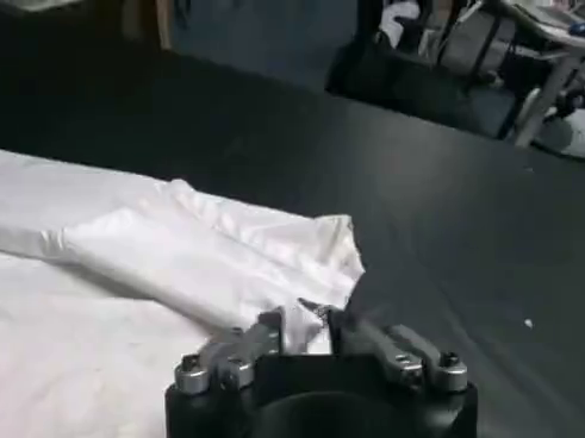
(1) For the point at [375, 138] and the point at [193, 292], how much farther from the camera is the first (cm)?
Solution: 27.2 centimetres.
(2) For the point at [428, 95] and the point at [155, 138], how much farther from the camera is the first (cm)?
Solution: 117.2 centimetres.
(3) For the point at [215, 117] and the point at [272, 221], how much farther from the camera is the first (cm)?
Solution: 14.8 centimetres.
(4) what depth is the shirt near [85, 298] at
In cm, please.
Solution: 24.9 centimetres.
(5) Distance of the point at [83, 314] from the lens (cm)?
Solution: 24.1 centimetres.
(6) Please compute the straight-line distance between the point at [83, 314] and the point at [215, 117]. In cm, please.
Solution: 31.6 centimetres.
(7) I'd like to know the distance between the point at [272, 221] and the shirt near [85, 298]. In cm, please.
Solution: 15.8 centimetres.
